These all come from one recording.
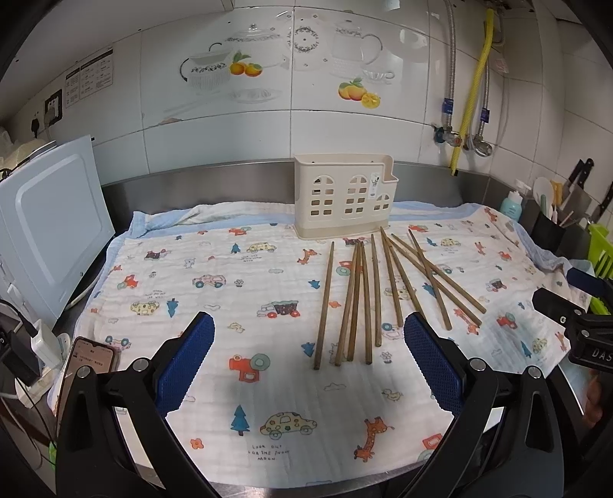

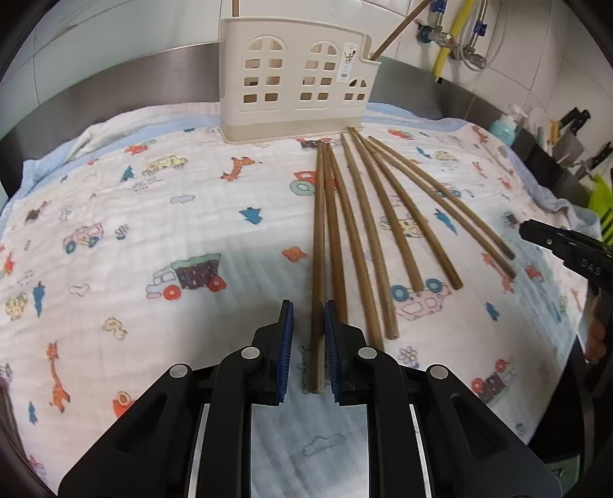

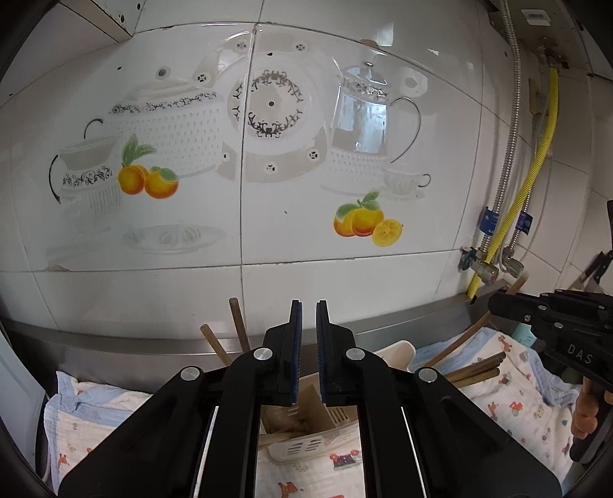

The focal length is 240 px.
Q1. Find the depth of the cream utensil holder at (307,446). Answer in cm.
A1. The cream utensil holder at (307,446) sits about 18.6 cm away.

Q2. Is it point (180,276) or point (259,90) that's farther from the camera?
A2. Point (180,276) is deeper.

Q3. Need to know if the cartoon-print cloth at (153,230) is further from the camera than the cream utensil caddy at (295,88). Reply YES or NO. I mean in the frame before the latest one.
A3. NO

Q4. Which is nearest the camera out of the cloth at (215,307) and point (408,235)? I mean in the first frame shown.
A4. The cloth at (215,307).

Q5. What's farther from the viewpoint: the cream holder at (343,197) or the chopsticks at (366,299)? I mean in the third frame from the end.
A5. Looks like the cream holder.

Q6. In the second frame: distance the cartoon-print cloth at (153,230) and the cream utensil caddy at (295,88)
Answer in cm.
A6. Looks like 19.4 cm.

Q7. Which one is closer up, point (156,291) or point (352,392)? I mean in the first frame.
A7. point (352,392)

